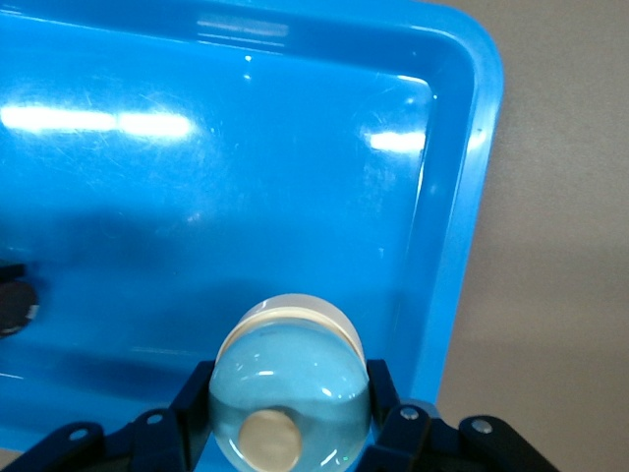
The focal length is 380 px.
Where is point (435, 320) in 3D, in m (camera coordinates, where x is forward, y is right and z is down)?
(0.192, 0.060, 0.042)

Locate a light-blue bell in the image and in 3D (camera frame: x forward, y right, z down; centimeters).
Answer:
(290, 378), at (12.0, -0.8, 4.4)

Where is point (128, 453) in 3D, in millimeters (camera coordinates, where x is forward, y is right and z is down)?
(101, -51, 58)

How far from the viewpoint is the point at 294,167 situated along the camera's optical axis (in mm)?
214

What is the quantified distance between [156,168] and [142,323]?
0.309 ft

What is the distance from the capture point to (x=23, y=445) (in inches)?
8.59

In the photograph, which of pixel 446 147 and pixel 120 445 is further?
pixel 446 147

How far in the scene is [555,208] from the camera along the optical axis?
0.701 feet

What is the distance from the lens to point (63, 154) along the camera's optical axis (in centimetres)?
22.0

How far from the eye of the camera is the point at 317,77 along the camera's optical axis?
207mm

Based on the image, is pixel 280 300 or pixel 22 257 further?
pixel 22 257

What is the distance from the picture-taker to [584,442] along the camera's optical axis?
23.0 cm

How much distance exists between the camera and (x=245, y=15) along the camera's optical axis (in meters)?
0.183

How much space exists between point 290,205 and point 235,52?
8.8cm

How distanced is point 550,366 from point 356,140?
17.7 cm

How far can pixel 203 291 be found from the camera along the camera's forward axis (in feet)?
0.745

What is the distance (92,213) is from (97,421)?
4.97 inches

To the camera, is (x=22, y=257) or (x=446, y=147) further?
(x=22, y=257)
